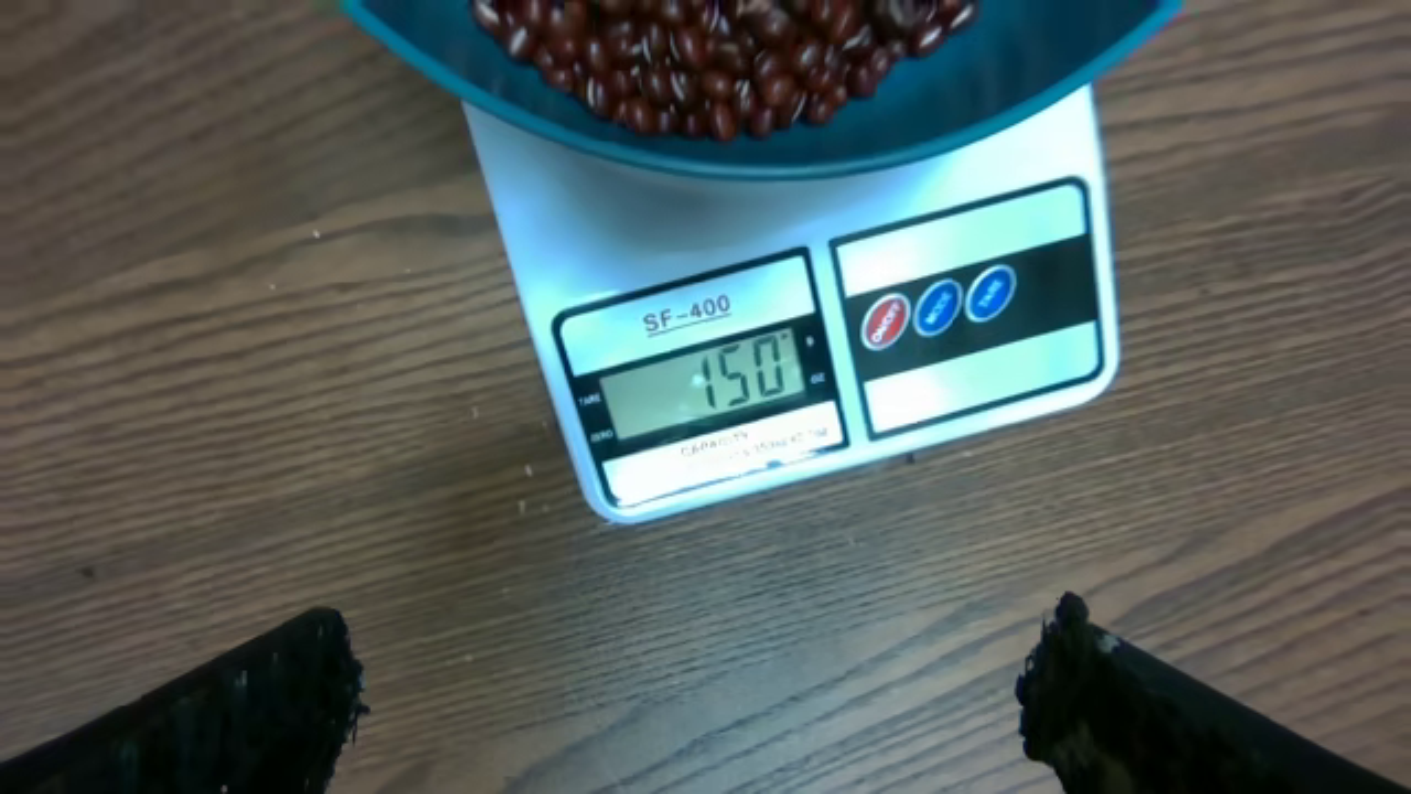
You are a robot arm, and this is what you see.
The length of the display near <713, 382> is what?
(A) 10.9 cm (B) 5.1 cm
(B)
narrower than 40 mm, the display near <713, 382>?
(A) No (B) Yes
(B)
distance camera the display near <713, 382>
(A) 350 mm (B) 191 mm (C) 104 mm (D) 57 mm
(B)
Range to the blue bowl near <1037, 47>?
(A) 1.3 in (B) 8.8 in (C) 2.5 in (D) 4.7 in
(D)
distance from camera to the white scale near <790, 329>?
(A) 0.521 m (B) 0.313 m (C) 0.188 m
(C)
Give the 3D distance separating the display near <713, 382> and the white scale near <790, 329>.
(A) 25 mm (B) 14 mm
(A)
